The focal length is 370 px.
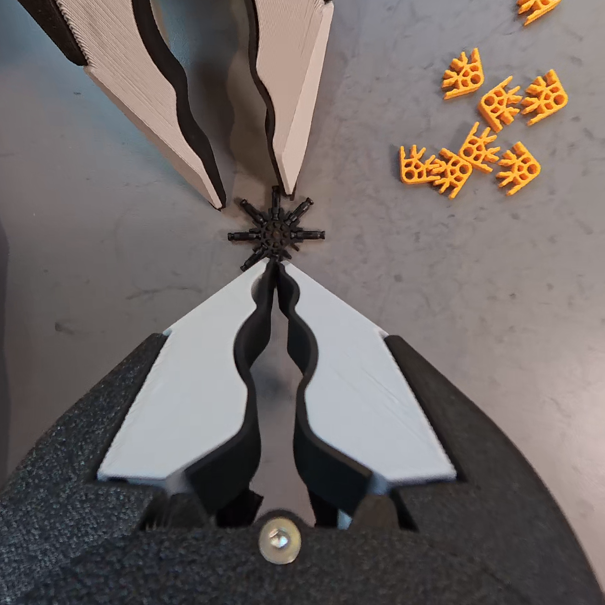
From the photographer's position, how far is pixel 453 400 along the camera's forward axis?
81 mm

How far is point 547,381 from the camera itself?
15.5 cm

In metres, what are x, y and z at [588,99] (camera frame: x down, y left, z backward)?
(-0.078, -0.108, -0.149)

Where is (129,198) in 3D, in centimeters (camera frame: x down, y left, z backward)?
(-4.7, 7.8, -16.1)

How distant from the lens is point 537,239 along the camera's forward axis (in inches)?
6.01

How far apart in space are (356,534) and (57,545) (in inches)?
1.73

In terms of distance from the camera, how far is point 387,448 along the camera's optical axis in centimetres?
7.0

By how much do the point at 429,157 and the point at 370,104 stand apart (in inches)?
1.29

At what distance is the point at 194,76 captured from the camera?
15.7 cm

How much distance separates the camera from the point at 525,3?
147 millimetres

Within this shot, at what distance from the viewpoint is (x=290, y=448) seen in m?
0.162

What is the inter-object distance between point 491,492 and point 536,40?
16.8 cm

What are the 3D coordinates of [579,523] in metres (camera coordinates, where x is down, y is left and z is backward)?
(0.089, -0.111, -0.156)

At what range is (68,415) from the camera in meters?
0.072

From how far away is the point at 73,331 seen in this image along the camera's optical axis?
166mm
